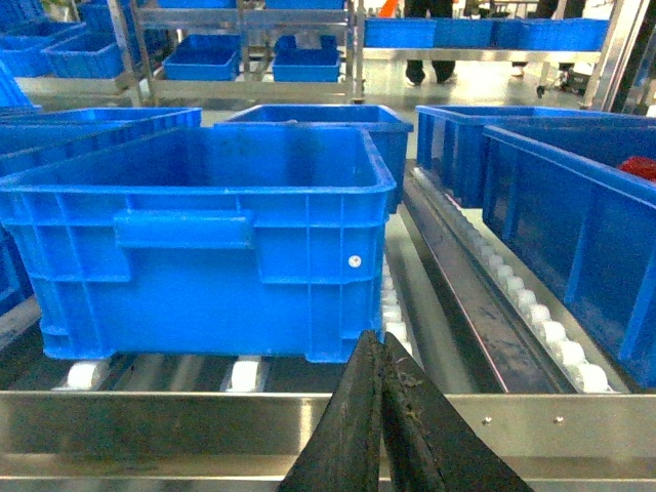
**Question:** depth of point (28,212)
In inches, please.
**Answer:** Approximately 12.5 inches.

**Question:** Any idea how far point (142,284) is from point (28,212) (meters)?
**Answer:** Approximately 0.100 meters.

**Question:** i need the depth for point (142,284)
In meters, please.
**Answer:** Approximately 0.344 meters.

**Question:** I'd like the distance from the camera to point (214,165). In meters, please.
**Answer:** Approximately 0.717 meters.

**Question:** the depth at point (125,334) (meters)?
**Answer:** Approximately 0.367 meters.

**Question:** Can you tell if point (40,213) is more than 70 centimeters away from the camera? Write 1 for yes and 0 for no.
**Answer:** 0

